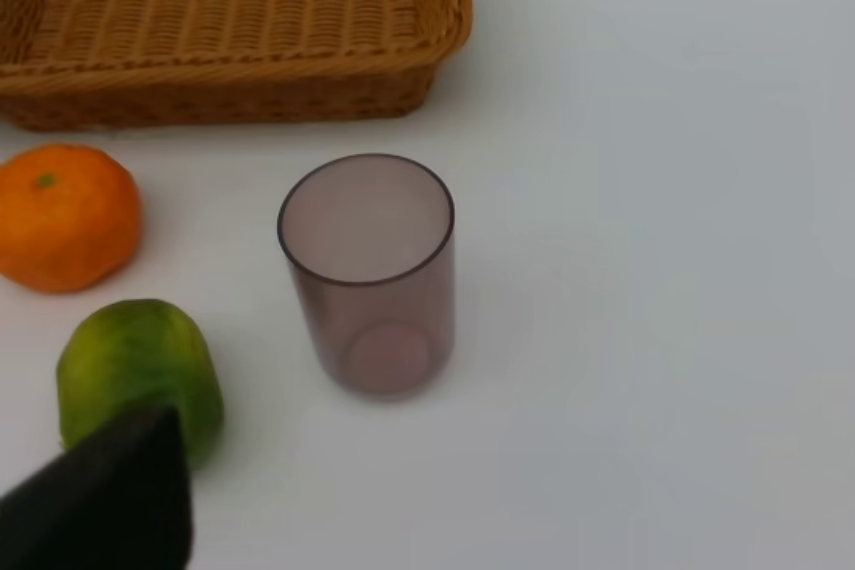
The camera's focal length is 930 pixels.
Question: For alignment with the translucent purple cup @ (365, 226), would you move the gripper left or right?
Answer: left

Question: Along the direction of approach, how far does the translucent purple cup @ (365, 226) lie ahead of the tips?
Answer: 27 cm

